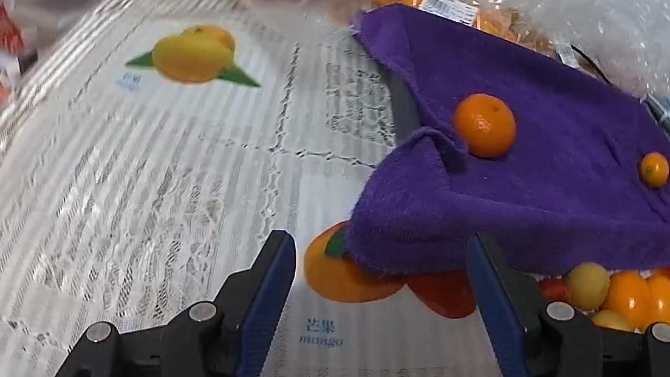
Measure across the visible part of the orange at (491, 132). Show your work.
Real span ≈ 4.3 cm
Edges: (467, 96), (505, 153)
Apparent span = sqrt((505 - 467)^2 + (153 - 96)^2) = 69 px
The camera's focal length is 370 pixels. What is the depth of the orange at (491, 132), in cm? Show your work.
Depth = focal length * real span / apparent span = 370 * 4.3 / 69 = 23.1 cm
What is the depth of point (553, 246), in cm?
16.9
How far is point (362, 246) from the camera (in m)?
0.149
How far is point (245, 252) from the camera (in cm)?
14.1
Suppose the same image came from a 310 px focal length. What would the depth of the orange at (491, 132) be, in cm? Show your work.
Depth = focal length * real span / apparent span = 310 * 4.3 / 69 = 19.3 cm
